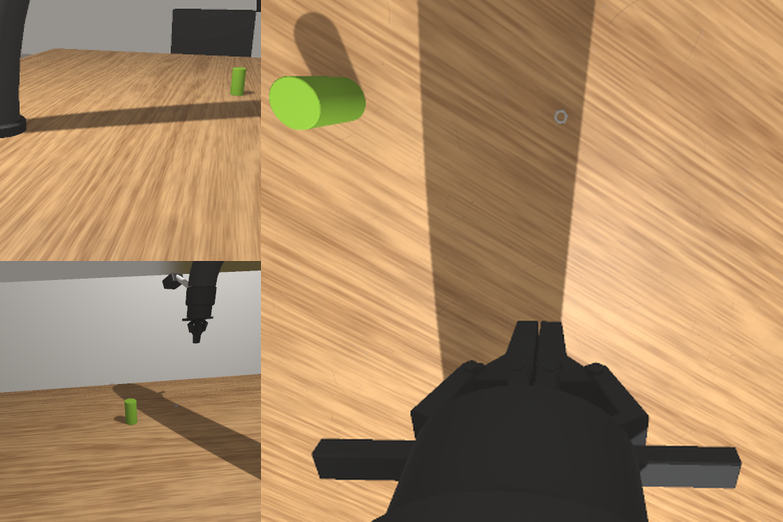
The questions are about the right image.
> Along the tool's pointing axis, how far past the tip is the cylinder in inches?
~5.8 inches
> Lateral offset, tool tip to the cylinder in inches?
6.0 inches to the left
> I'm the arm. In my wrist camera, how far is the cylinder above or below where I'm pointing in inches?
2.9 inches up
